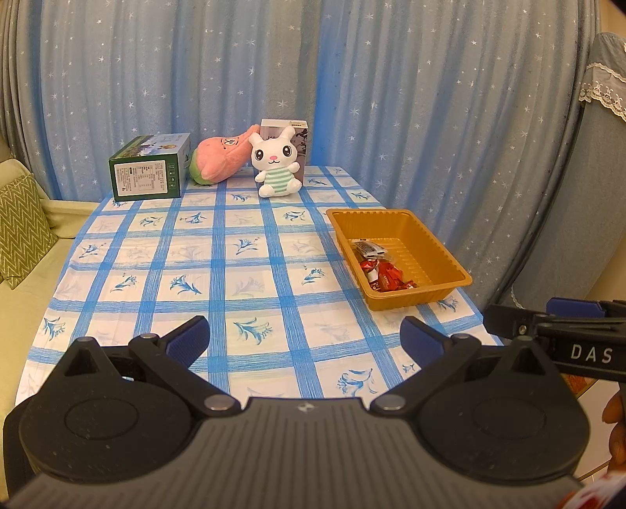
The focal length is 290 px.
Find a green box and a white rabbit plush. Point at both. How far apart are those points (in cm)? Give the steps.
Green box: pixel (151, 168), depth ≈ 68.3 cm
White rabbit plush: pixel (274, 156), depth ≈ 74.2 cm
Difference across the image ≈ 33.2 cm
Depth difference = 74.2 − 68.3 = 5.9 cm
Distance = √(difference across the image² + depth difference²) = √(33.2² + 5.9²) = 33.7 cm
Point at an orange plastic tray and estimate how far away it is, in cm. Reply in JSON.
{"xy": [416, 251], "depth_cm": 62.1}
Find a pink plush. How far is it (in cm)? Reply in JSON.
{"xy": [216, 157], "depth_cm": 77.7}
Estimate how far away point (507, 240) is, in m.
1.181
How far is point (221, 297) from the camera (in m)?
0.475
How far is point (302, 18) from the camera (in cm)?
73.0
